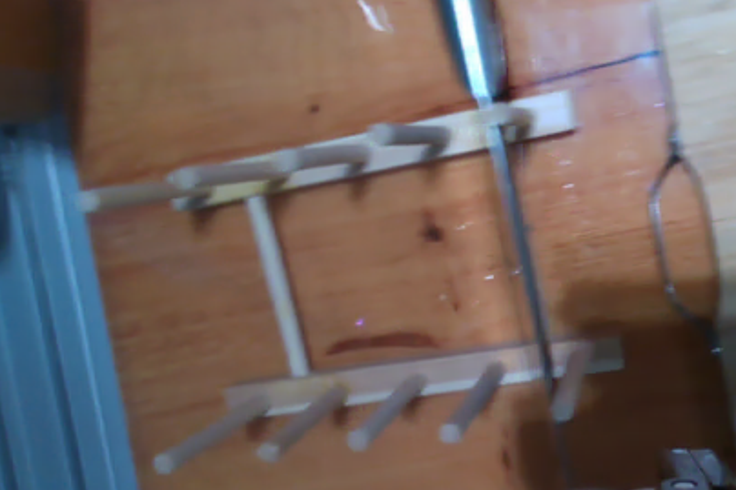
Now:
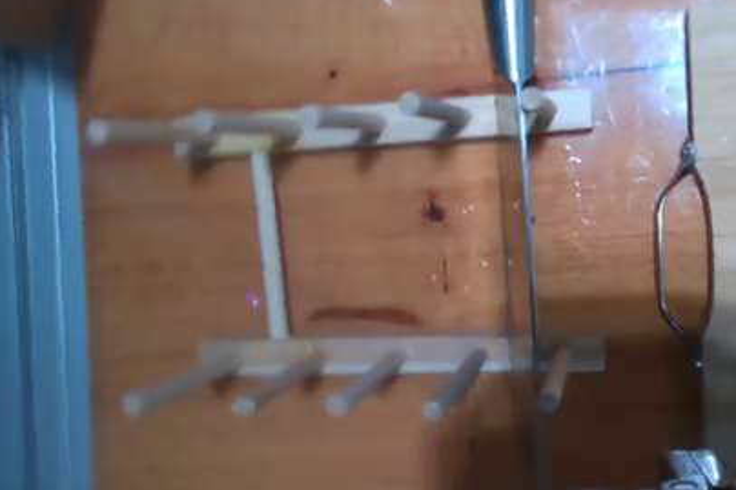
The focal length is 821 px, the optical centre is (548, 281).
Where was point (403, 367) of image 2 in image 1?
[424, 389]
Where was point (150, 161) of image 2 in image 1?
[154, 218]
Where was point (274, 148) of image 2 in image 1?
[268, 190]
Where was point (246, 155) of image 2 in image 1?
[242, 201]
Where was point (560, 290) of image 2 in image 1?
[569, 294]
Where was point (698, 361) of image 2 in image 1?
[716, 347]
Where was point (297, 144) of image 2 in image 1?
[289, 183]
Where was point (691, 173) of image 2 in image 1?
[680, 161]
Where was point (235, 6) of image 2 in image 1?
[213, 56]
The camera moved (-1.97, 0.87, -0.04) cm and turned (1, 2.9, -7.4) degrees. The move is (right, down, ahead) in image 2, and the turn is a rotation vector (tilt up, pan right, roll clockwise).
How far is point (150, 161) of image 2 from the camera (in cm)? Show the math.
In image 1: (154, 218)
Lens distortion: small
Corrected for the turn = (154, 218) rotated by (-1, -2.9, 7.4) degrees = (113, 177)
Shift in x = 113 - 150 = -37 px
Pixels from centre = 113 - 548 = -435 px
Depth = (focal length * move right - pixels from centre * move ahead) / shift = (821 * (-1.97) - (-435) * (-0.04)) / (-37) = (-1617.37 - 17.4) / (-37) = -1634.77 / (-37) = 44.2 cm
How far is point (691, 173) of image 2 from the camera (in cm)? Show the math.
In image 1: (680, 161)
Lens distortion: small
Corrected for the turn = (680, 161) rotated by (-1, -2.9, 7.4) degrees = (651, 192)
Shift in x = 651 - 691 = -40 px
Pixels from centre = 651 - 548 = 103 px
Depth = (focal length * move right - pixels from centre * move ahead) / shift = (821 * (-1.97) - 103 * (-0.04)) / (-40) = (-1617.37 - (-4.12)) / (-40) = -1613.25 / (-40) = 40.3 cm
